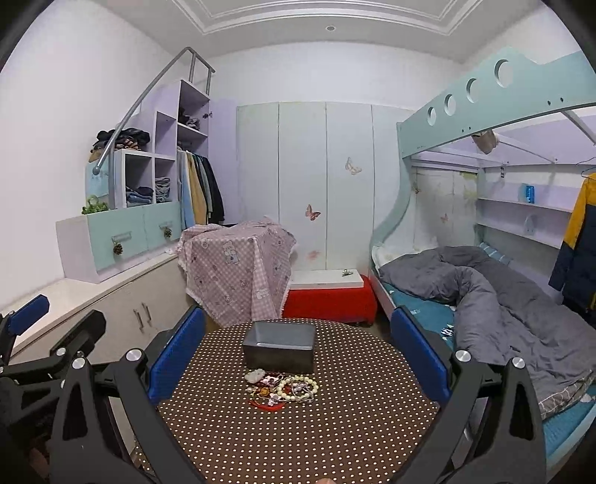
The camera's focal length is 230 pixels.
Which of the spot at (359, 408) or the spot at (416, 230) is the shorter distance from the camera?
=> the spot at (359, 408)
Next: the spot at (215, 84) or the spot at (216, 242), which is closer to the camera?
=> the spot at (216, 242)
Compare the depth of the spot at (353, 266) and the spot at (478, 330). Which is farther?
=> the spot at (353, 266)
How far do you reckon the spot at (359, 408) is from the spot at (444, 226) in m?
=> about 1.96 metres
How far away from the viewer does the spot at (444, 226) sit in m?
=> about 1.77 metres
